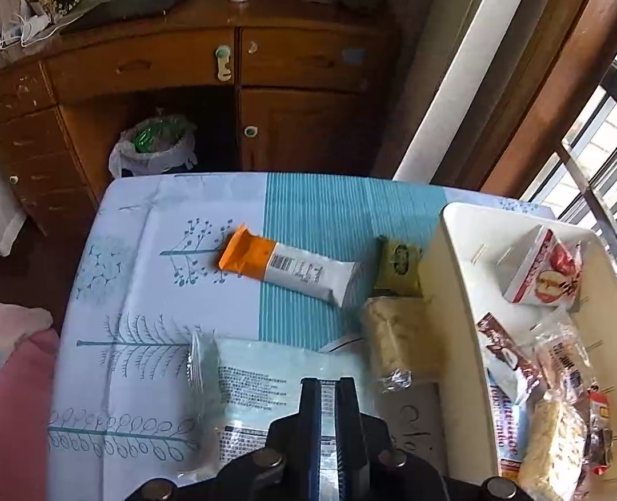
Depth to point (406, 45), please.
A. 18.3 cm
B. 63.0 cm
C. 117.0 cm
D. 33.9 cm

B. 63.0 cm

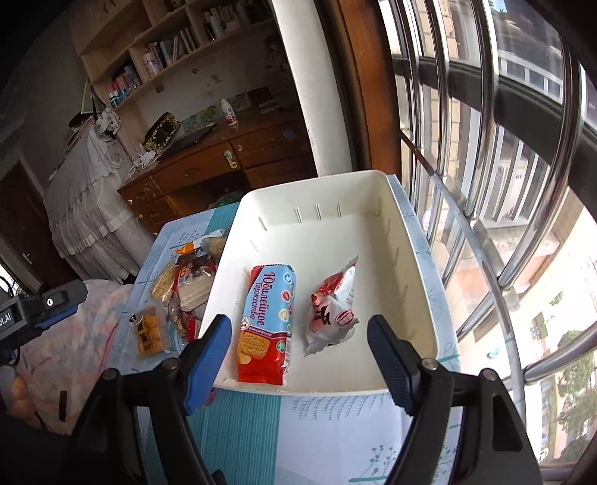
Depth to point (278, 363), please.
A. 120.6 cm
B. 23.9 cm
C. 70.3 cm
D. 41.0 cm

B. 23.9 cm

